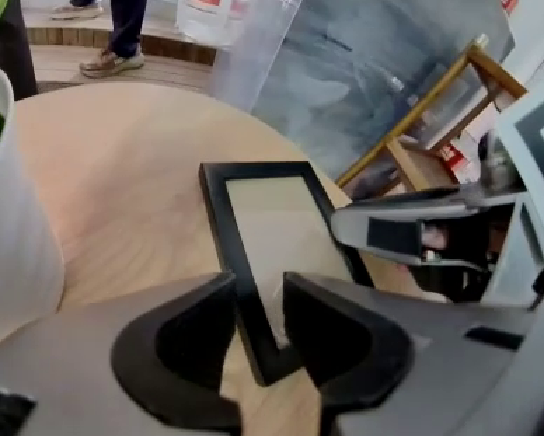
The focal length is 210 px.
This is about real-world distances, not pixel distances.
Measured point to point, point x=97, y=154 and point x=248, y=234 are fourteen centimetres apart.
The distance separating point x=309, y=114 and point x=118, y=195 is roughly thirty-one centimetres.
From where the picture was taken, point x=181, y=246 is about fourteen centimetres away.
